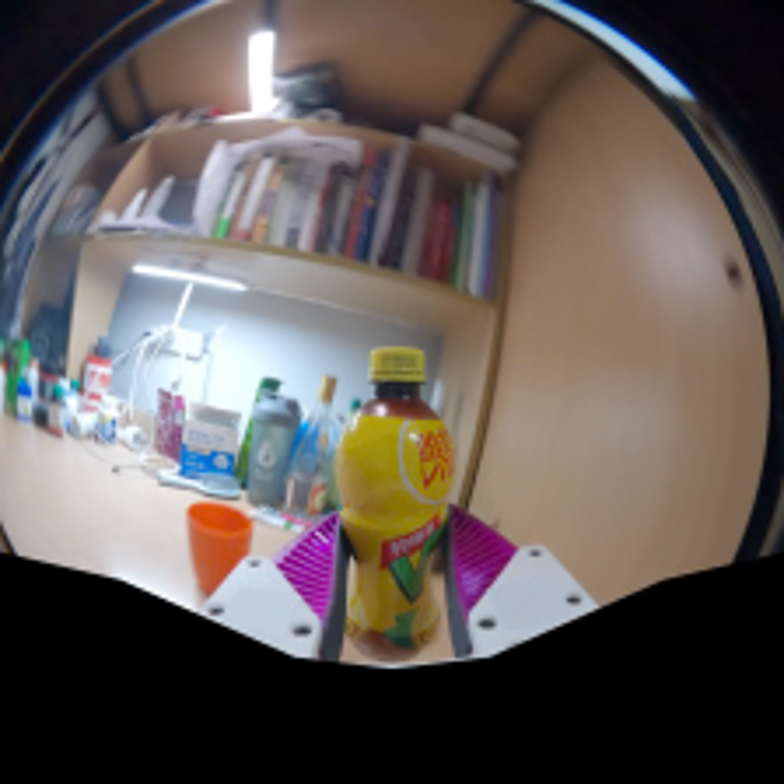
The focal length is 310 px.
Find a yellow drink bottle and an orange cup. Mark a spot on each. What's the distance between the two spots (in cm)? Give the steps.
Yellow drink bottle: pixel (397, 491), depth: about 10.1 cm
Orange cup: pixel (218, 547), depth: about 22.7 cm
Difference in the image plane: about 20.5 cm
Depth difference = 22.7 - 10.1 = 12.6 cm
Straight-line distance = sqrt(difference in the image plane^2 + depth difference^2) = sqrt(20.5^2 + 12.6^2) = 24.1 cm
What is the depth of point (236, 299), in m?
0.78
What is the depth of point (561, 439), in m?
0.33
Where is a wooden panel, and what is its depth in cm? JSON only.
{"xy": [614, 316], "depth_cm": 26.9}
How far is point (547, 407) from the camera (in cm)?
37.0
